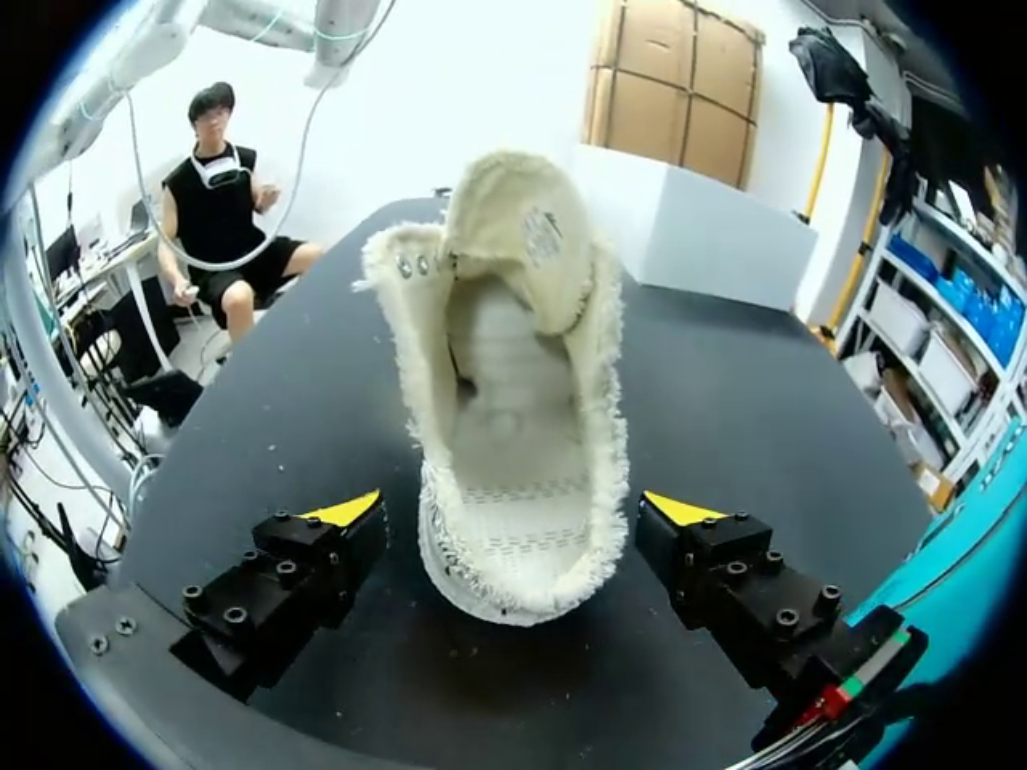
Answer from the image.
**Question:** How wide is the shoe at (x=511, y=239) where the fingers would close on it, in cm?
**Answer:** 7.1

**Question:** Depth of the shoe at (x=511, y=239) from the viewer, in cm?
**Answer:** 15.8

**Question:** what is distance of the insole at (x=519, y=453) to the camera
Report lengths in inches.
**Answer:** 6.2

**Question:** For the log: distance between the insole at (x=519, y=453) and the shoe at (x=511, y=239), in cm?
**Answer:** 10.4

